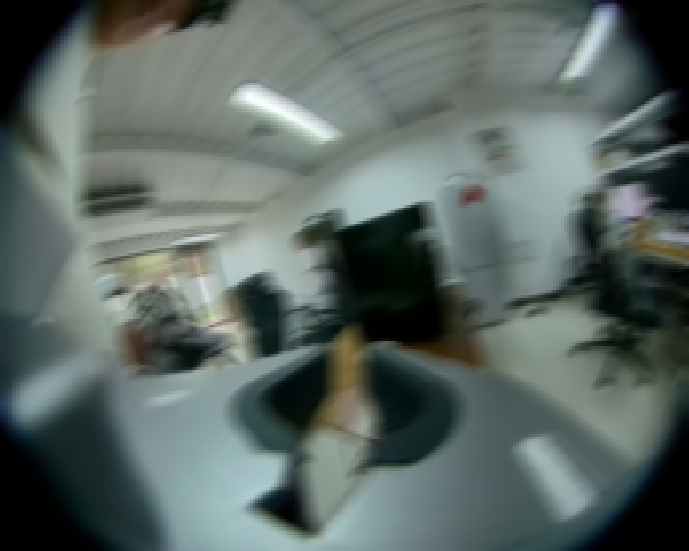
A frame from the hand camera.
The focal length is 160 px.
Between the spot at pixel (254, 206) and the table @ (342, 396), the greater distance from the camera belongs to the spot at pixel (254, 206).
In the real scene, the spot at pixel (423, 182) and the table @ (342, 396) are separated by 2.4 metres, point to point.
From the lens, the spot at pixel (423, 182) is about 1.9 metres away.
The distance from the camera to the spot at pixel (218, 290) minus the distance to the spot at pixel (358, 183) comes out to 1.9 metres.
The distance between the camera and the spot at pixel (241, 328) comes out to 3.8 metres.
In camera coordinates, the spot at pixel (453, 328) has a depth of 0.6 metres.
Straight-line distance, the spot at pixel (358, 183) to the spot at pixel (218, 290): 5.0 metres.
